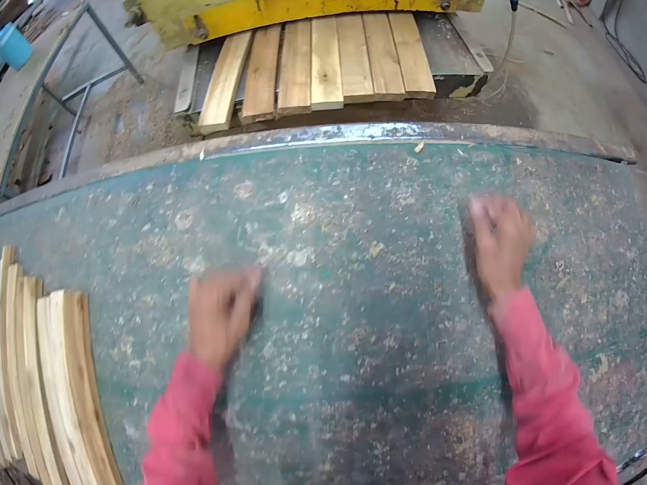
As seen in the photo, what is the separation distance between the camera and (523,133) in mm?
484

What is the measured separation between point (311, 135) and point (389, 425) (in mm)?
469

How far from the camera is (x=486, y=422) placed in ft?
1.201

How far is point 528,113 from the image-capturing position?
1328mm

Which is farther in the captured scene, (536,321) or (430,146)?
(430,146)

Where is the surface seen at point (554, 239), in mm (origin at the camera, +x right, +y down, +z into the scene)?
(391, -9, 429)

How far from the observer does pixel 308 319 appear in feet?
1.408

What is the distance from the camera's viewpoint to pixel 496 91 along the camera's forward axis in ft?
4.513

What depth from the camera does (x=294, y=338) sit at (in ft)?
1.384

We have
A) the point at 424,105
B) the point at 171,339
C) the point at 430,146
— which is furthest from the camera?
the point at 424,105

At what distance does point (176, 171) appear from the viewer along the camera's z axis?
50.2cm

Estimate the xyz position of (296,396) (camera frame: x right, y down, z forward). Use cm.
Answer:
(-4.0, 21.2, 39.7)

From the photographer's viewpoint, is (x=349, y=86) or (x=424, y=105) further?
(x=424, y=105)

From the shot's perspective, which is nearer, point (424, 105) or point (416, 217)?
point (416, 217)

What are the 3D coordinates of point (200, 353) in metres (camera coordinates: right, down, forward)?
(-0.144, 0.126, 0.328)

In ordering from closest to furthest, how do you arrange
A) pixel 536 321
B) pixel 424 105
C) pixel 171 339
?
pixel 536 321
pixel 171 339
pixel 424 105

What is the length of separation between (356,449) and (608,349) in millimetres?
483

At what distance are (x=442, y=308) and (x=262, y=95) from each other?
467 millimetres

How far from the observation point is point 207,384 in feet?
1.046

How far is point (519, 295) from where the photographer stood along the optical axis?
32.8 centimetres

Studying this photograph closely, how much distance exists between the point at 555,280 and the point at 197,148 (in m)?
0.657

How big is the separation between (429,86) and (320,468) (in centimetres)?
65.3

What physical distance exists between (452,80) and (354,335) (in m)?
0.540
